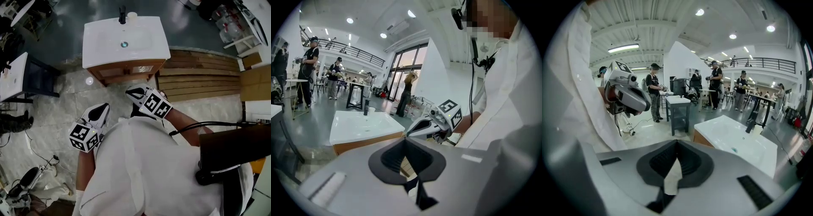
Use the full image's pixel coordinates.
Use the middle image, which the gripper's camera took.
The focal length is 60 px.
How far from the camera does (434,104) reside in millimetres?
2161

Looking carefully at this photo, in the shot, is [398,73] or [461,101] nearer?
[461,101]

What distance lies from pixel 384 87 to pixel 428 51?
3.777 meters

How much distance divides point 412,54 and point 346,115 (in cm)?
486.4

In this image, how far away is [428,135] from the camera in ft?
0.588

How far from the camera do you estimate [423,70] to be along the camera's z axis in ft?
8.946

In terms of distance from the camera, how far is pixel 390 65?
4727 millimetres

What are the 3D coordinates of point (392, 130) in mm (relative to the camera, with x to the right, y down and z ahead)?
(-123, 213, 564)

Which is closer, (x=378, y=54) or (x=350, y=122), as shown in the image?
(x=350, y=122)

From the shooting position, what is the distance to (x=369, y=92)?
393.7 centimetres

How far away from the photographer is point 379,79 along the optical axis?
192.16 inches

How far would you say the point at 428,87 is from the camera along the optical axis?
8.532 feet

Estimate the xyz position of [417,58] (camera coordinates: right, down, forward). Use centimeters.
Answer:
(69.0, -301.0, 332.9)

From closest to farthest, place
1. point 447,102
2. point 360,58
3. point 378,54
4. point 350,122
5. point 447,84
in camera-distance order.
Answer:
point 447,102
point 350,122
point 447,84
point 360,58
point 378,54

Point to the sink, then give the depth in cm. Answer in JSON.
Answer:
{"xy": [355, 126], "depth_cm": 43.6}

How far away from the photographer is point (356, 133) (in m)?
0.356

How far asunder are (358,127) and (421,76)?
3.088m

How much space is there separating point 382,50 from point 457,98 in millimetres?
6443
